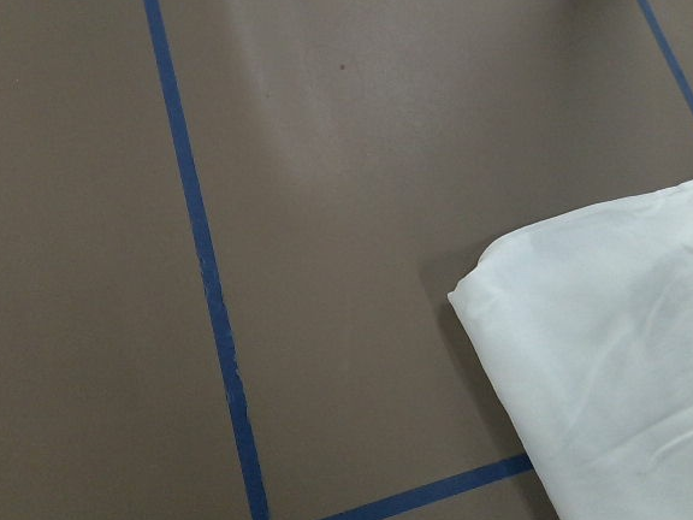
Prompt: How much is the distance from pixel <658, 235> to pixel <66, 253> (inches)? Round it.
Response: Approximately 16in

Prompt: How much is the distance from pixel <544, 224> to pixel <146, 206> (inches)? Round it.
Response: Approximately 10in

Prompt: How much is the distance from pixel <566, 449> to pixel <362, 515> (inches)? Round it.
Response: Approximately 5in

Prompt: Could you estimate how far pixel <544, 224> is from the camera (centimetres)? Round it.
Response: Approximately 39cm

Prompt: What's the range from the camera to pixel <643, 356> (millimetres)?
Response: Approximately 368mm

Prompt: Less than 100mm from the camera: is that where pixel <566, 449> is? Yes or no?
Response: No

